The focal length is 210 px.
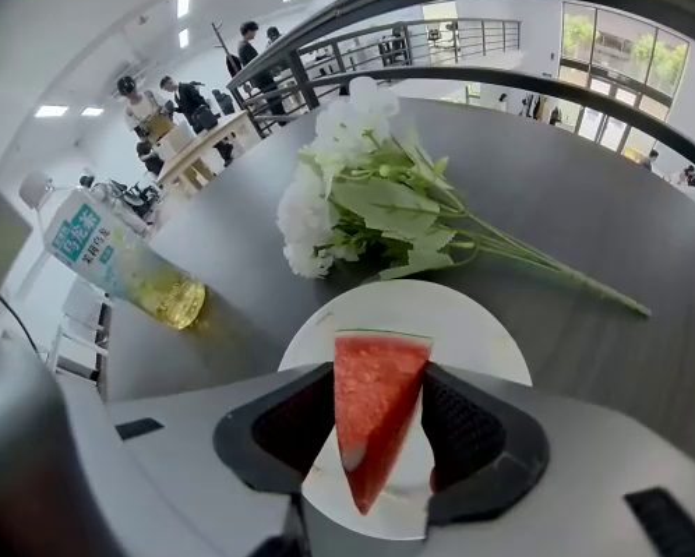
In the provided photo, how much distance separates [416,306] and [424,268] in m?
0.026

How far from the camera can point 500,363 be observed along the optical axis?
9.3 cm

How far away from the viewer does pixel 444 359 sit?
0.109m

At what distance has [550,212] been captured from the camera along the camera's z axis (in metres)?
0.124

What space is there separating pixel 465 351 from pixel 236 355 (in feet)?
0.592

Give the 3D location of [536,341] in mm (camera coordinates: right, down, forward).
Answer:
(110, 40, 94)

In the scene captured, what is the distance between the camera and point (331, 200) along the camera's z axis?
5.26 inches

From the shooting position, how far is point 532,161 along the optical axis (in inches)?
6.05

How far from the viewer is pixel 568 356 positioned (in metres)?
0.080

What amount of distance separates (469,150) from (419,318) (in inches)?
8.31

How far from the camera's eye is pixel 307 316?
167 mm

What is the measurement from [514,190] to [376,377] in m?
0.196

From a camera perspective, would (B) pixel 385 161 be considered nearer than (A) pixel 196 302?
Yes

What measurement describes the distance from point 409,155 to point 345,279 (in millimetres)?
105

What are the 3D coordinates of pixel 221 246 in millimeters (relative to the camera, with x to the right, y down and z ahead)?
(-175, -42, 275)

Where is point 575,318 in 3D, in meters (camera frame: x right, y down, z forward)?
(0.140, 0.029, 0.086)

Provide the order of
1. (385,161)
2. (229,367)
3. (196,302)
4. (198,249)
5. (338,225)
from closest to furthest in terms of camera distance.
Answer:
(385,161), (338,225), (229,367), (196,302), (198,249)

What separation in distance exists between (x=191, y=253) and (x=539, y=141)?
1.689ft

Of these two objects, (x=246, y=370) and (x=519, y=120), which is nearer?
(x=246, y=370)

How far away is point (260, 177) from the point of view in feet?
1.133

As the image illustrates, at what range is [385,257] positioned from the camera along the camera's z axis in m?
0.164

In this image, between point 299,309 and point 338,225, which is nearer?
point 338,225

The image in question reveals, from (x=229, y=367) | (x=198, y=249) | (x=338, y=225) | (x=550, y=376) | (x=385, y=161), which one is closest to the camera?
(x=550, y=376)
